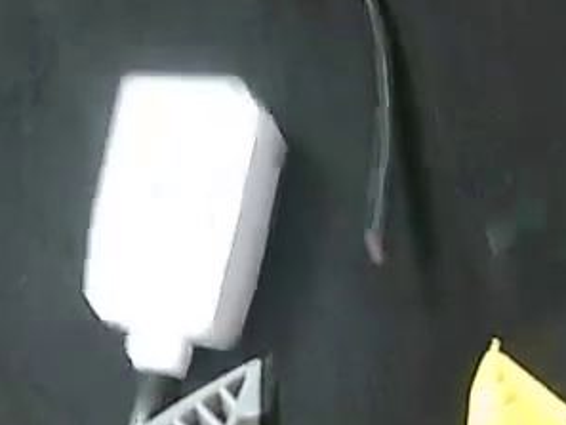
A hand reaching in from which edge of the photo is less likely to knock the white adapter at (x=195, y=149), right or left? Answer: right
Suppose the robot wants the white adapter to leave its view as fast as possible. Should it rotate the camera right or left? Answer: right
